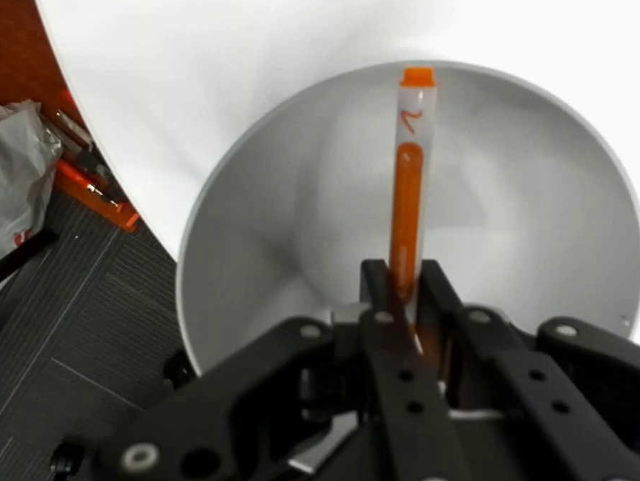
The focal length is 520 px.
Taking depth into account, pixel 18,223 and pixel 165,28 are 812 millimetres apart.
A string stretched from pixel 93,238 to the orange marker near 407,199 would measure 1003 millimetres.
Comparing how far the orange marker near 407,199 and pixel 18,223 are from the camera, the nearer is the orange marker near 407,199.
